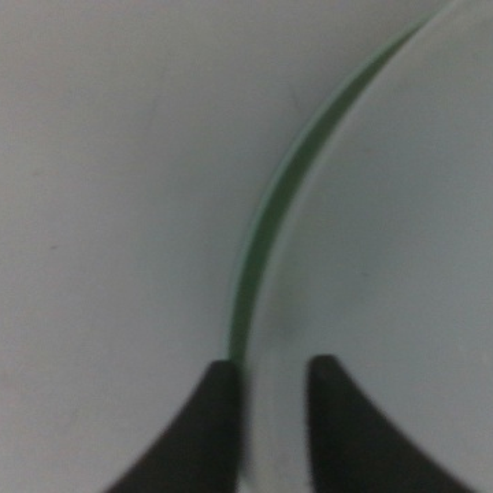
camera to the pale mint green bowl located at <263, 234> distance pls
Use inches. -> 6.3
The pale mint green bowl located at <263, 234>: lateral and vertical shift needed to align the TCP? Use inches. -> left: 0.1, up: 0.7
